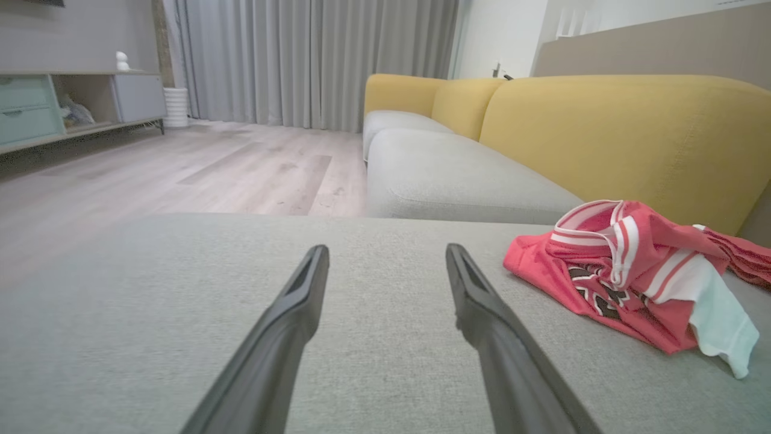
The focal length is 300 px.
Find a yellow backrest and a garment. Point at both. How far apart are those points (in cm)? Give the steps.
Yellow backrest: at (614, 133), depth ~ 75.5 cm
Garment: at (627, 270), depth ~ 23.0 cm
Gap in the image plane ~ 49.7 cm
Depth gap = 75.5 - 23.0 = 52.5 cm
Distance = sqrt(gap in the image plane**2 + depth gap**2) = sqrt(49.7**2 + 52.5**2) = 72.3 cm
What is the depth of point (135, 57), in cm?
239.8
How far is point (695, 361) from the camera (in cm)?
23.4
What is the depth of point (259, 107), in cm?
333.5
